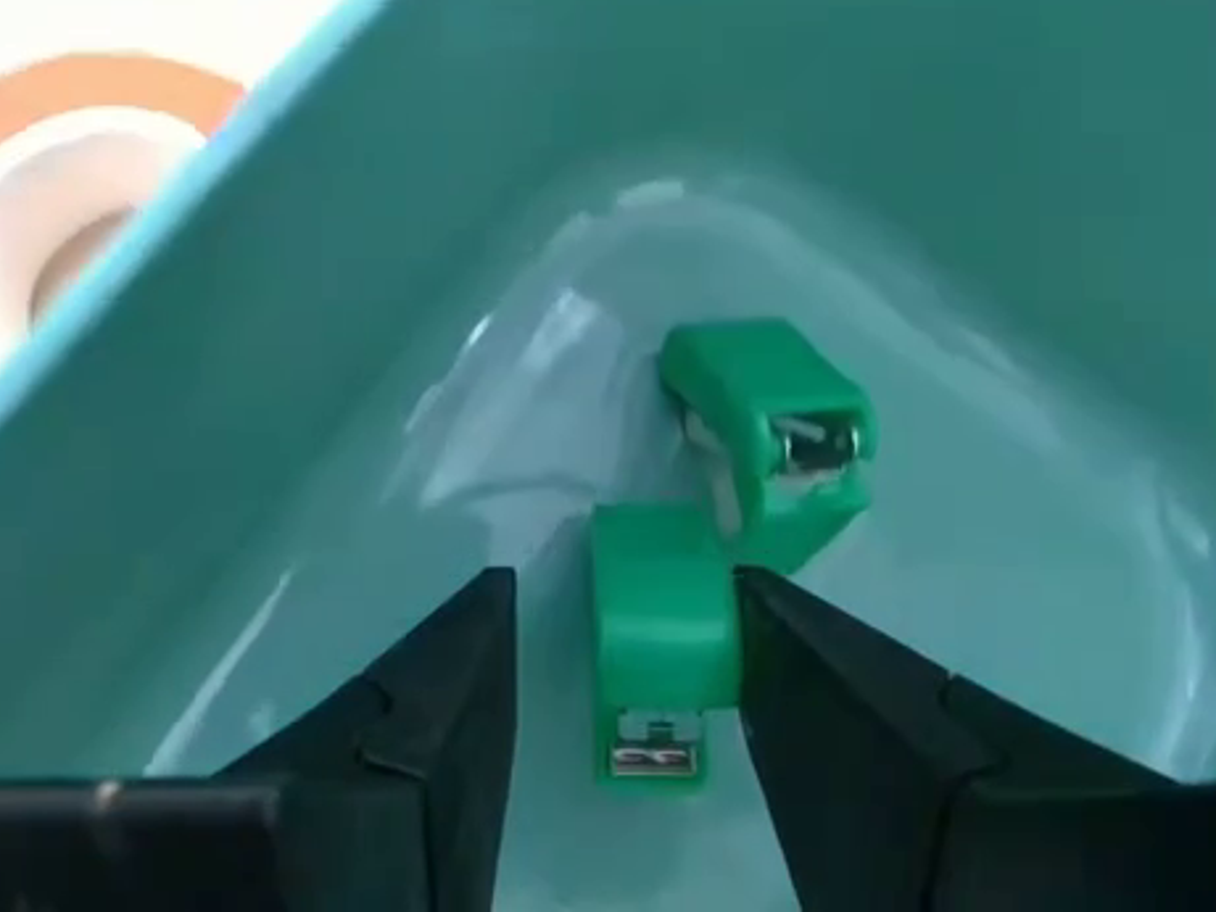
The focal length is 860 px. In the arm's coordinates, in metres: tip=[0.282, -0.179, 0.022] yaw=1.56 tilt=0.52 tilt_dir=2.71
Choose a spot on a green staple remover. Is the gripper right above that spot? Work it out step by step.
Green staple remover: at (671, 633)
Spot straight below the gripper: (618, 595)
Gap right in the image ≈ 0.002 m
Gap up in the image ≈ -0.004 m
Image right, in the arm's axes = (cos(yaw), sin(yaw)) = (cos(1.56), sin(1.56)) = (0.011, 1.000)
Image up, in the arm's axes = (-sin(yaw), cos(yaw)) = (-1.000, 0.011)
Move = gap right × image right + gap up × image up = 0.002 × (0.011, 1.000) + (-0.004) × (-1.000, 0.011) = (0.004, 0.002) m
New position = tip + move = (0.282, -0.179) + (0.004, 0.002) = (0.286, -0.177) m
Distance to move = √(0.004² + 0.002²) = 0.004 m
Lined up (within 0.02 m)? 0.004 < 0.02, so yes
